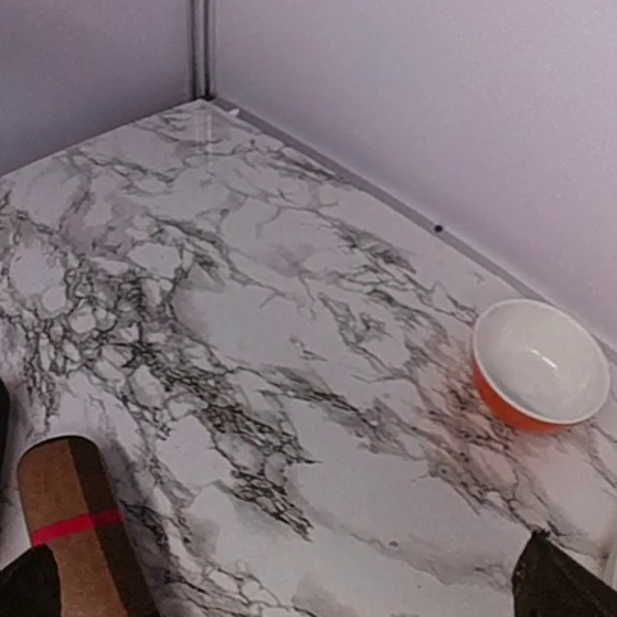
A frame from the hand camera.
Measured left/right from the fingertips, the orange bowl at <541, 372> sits 20.9 cm to the right.
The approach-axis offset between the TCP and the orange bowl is 26.8 cm.
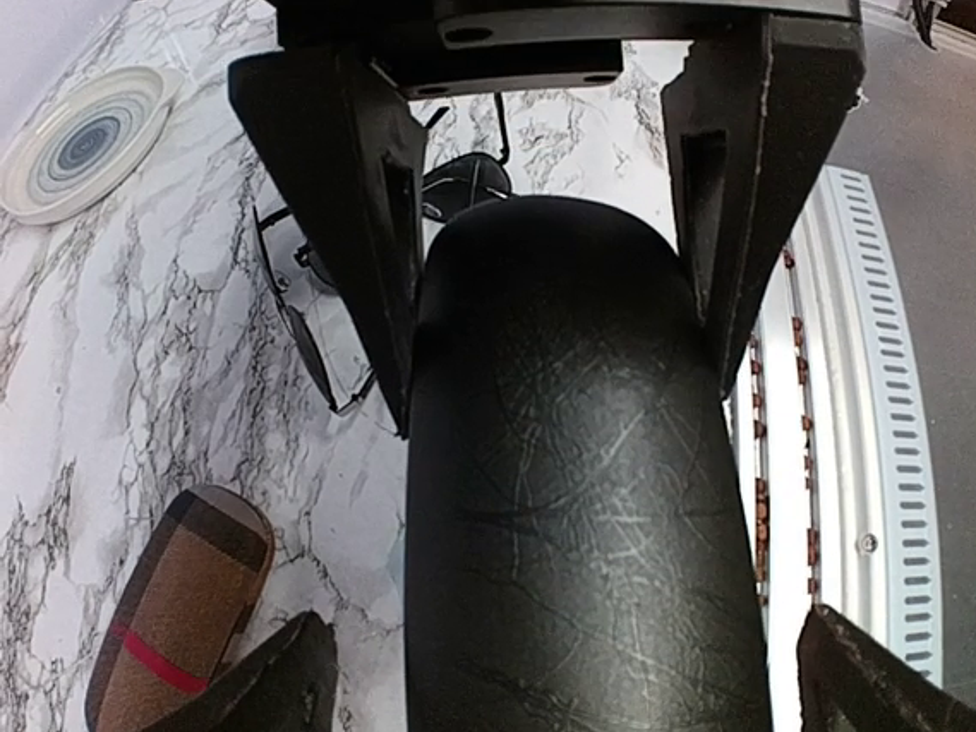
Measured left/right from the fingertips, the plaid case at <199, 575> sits 16.2 cm to the left.
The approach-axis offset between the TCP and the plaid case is 8.7 cm.
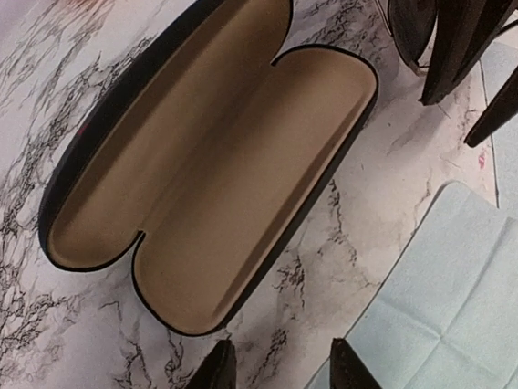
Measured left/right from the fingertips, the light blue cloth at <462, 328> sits 8.5 cm to the right.
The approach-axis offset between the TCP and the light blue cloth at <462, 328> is 1.9 cm.
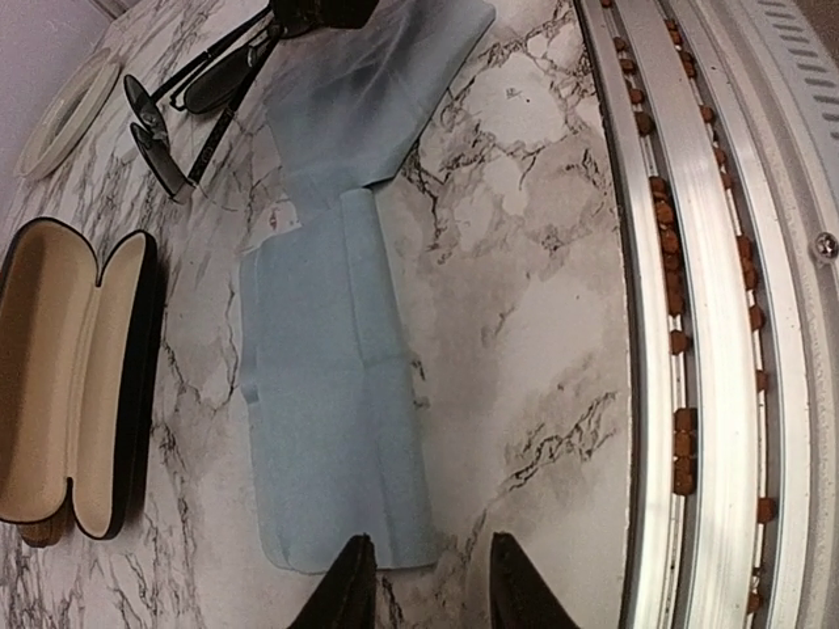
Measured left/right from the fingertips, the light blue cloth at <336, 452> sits 3.3 cm to the left.
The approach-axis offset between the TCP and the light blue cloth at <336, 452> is 5.3 cm.
